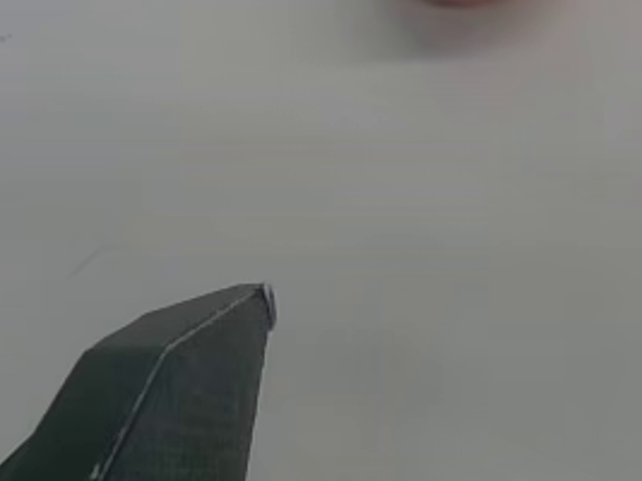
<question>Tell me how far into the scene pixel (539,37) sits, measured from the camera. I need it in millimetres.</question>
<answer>240 mm.</answer>
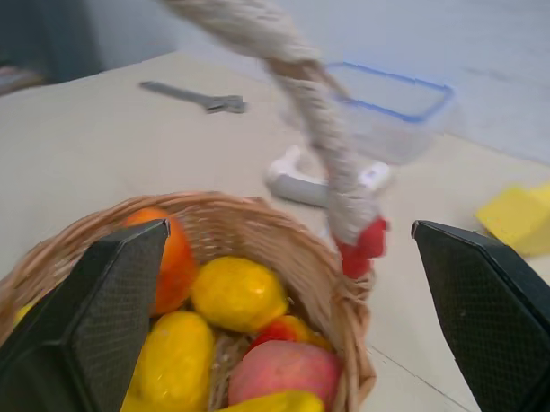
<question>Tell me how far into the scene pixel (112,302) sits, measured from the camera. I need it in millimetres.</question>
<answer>66 mm.</answer>
